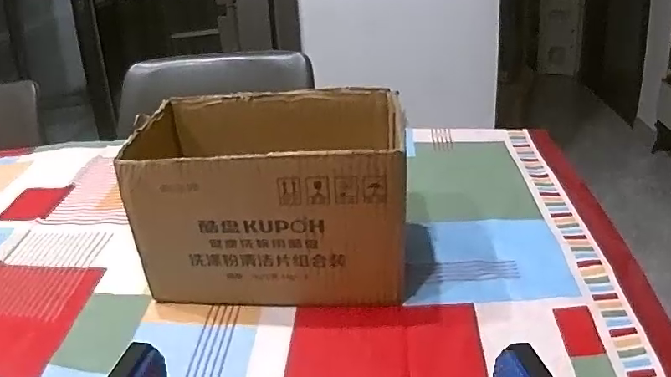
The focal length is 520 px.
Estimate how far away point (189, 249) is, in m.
0.422
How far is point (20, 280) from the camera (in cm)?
50.0
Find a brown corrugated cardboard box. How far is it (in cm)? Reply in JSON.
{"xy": [268, 206], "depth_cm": 39.3}
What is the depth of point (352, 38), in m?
1.456
